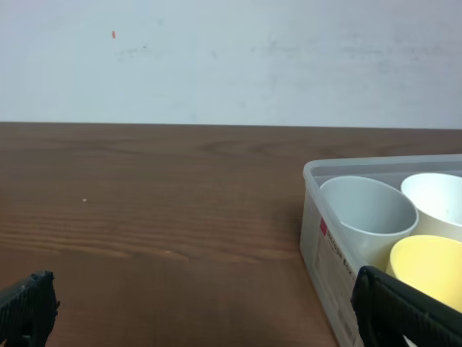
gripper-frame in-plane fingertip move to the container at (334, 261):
Right by 3.8 inches, then down by 3.3 inches.
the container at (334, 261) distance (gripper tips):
6.4 inches.
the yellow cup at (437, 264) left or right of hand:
Right.
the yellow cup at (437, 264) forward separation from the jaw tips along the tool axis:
3.9 inches.
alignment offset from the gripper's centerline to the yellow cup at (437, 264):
Right by 6.7 inches, then down by 3.3 inches.
